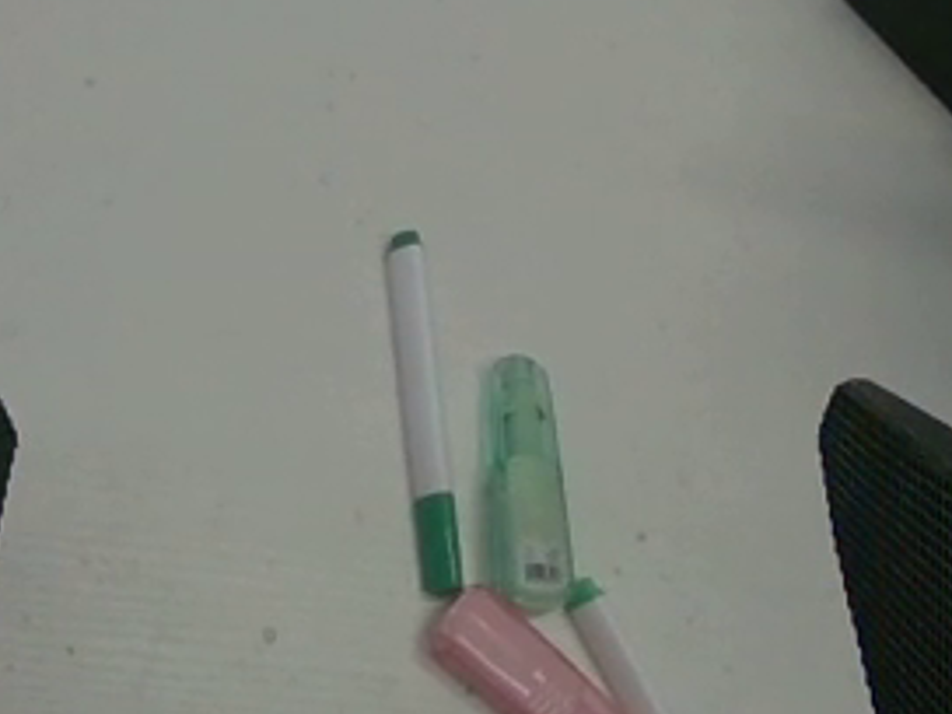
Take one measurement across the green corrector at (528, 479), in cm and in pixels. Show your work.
Actual size ≈ 8.6 cm
Endpoints: (528, 358), (528, 614)
Apparent size = 614 - 358 = 256 px
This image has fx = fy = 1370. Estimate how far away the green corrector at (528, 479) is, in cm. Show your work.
Distance = focal length · actual size / apparent size = 1370 · 8.6 / 256 = 46.0 cm
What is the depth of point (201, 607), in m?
0.396
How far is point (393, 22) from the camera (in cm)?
51.1
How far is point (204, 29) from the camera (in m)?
0.477
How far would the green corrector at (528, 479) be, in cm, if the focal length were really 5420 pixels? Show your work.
Distance = focal length · actual size / apparent size = 5420 · 8.6 / 256 = 182.1 cm
